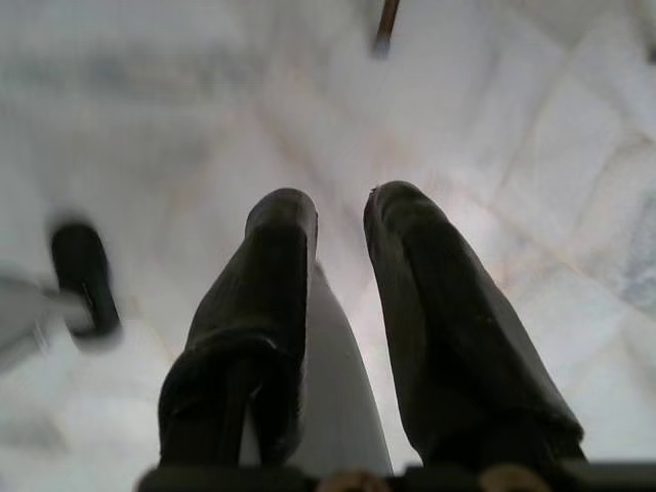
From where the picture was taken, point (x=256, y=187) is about 618 mm away.
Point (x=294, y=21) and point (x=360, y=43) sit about 103 mm from each other.
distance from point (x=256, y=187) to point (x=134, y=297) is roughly 246 mm
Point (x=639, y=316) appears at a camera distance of 695 mm.
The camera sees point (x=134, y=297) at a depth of 612 mm.
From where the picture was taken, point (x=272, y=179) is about 619 mm away.
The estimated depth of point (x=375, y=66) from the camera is 625 mm.
